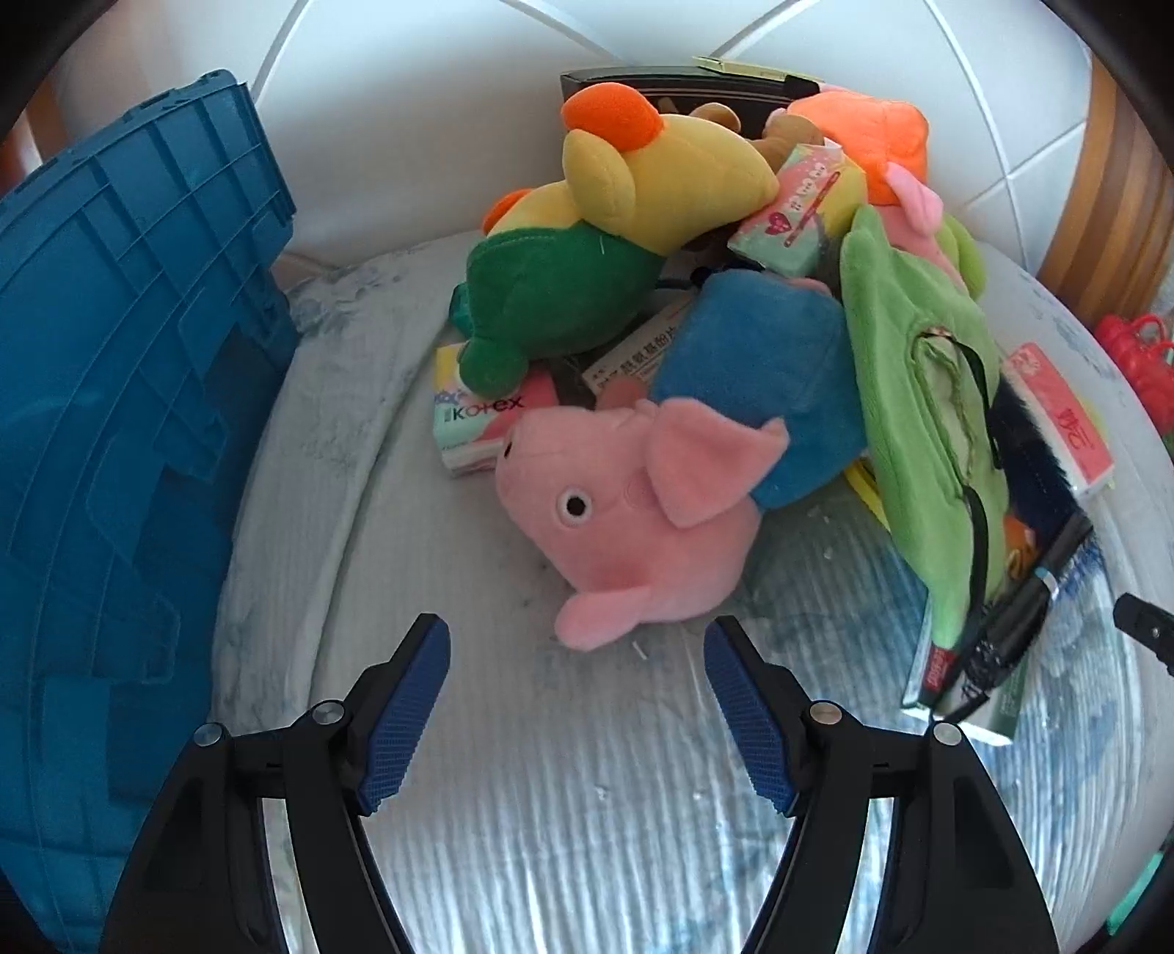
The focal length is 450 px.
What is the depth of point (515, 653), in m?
0.22
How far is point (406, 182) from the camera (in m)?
0.41
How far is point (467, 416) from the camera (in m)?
0.24
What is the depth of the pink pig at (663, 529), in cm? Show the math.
Physical size ≈ 8.8 cm
Endpoints: (624, 408), (691, 616)
Size in the image = √((691 − 624)² + (616 − 408)²) = 219 px
Distance = focal length × physical size ÷ size in the image = 450 × 8.8 ÷ 219 = 18.1 cm
